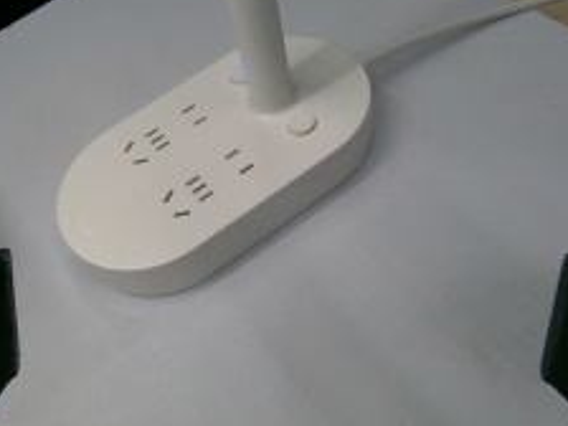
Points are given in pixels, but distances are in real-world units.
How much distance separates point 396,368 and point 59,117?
0.877ft

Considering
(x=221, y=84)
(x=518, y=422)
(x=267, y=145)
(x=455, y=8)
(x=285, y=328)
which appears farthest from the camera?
(x=455, y=8)

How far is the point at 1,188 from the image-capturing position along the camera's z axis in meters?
0.33

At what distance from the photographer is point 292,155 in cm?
27.1

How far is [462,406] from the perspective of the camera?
0.738 feet

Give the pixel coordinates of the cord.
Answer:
(508, 8)

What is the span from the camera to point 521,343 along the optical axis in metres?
0.24

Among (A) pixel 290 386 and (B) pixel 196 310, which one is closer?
(A) pixel 290 386

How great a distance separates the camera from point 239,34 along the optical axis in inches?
9.78

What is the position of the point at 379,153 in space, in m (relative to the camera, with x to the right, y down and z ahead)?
(0.050, -0.032, 0.303)

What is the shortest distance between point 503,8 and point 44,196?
297 mm

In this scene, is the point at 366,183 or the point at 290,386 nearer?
the point at 290,386

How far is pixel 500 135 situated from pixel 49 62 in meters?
0.31

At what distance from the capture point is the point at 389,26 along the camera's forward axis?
359 mm

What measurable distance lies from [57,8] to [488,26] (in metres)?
0.32

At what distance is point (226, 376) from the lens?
0.801 ft

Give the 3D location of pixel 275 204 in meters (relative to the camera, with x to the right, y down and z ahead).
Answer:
(-0.005, -0.004, 0.267)

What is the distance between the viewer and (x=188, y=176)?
274 millimetres
